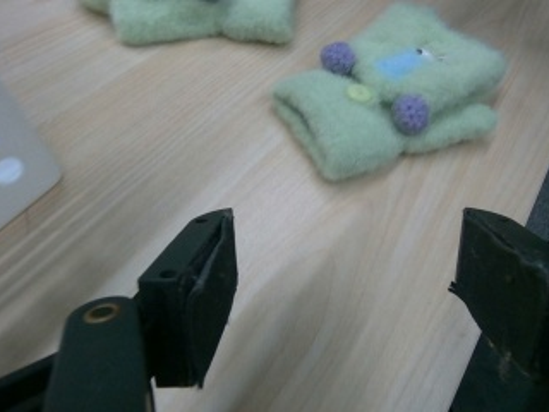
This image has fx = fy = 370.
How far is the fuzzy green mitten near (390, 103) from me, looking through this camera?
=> 163 millimetres.
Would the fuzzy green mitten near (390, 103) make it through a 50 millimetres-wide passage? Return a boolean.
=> False
